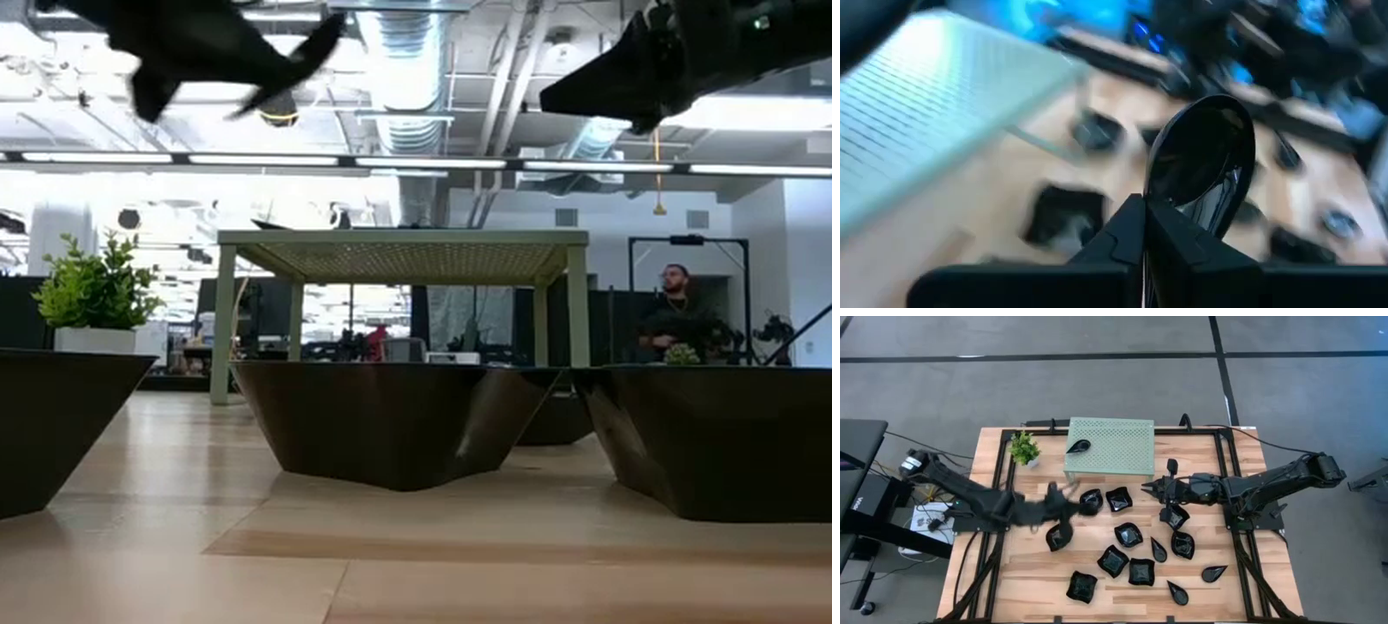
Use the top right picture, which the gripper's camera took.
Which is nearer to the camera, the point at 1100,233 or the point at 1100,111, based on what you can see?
the point at 1100,233

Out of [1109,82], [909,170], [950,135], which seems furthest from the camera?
[1109,82]

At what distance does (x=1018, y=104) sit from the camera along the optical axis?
260 millimetres

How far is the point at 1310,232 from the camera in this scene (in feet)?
1.31

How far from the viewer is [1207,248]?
64 millimetres

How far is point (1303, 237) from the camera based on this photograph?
37.9 centimetres

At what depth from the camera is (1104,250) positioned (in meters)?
0.06

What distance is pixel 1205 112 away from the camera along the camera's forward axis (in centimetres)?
11.6

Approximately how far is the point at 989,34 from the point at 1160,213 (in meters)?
0.37

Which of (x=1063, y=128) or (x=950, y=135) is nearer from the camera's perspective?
(x=950, y=135)

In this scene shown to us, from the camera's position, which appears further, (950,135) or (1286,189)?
(1286,189)

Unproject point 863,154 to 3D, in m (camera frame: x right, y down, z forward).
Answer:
(-0.165, 0.001, 0.190)

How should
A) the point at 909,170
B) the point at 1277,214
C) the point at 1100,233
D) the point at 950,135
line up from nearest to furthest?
the point at 1100,233, the point at 909,170, the point at 950,135, the point at 1277,214

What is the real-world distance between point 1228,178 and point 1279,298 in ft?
0.30

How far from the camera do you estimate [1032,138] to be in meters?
0.46

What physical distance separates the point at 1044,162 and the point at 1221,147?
339mm

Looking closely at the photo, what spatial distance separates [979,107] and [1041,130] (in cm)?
23.2

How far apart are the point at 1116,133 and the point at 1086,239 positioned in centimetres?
19.9

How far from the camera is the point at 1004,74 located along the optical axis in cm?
29.7

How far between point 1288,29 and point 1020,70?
26.8 centimetres

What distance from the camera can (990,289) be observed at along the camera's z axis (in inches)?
1.40

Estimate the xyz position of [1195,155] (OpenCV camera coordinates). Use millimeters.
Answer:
(33, 1, 116)

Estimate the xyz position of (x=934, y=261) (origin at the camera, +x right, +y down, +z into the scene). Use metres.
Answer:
(-0.183, 0.110, 0.291)
